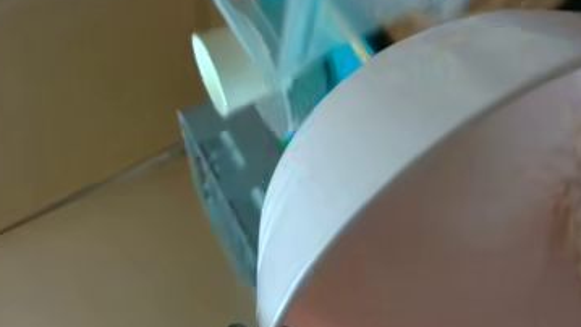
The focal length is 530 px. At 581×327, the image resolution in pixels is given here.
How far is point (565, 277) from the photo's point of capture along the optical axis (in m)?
0.15

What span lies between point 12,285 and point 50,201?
0.19 metres

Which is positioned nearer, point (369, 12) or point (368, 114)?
point (368, 114)

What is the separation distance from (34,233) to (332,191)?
115.8cm

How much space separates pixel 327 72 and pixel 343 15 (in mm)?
219

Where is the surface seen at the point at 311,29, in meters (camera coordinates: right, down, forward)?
(0.008, -0.054, 0.213)

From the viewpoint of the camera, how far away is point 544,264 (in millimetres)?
154

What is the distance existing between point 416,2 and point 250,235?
46.5cm

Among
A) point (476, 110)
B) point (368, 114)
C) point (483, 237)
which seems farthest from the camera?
point (483, 237)

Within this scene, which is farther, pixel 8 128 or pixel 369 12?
pixel 8 128

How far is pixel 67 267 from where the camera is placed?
1084 millimetres

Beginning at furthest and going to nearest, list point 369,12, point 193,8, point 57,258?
point 57,258 > point 193,8 > point 369,12

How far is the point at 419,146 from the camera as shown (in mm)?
75

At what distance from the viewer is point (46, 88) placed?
76.4 cm

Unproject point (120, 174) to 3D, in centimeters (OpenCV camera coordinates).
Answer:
(-38.0, 2.3, 115.0)

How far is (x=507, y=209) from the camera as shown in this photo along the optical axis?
14.9 cm

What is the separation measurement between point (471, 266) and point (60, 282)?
1.09 m

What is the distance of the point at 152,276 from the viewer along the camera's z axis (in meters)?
1.11

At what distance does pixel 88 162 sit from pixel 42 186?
0.10 meters

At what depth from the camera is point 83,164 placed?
1027 millimetres

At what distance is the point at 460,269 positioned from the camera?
0.502 feet

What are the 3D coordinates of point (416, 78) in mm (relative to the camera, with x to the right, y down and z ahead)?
(22, -15, 92)

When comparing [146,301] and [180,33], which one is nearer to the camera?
[180,33]
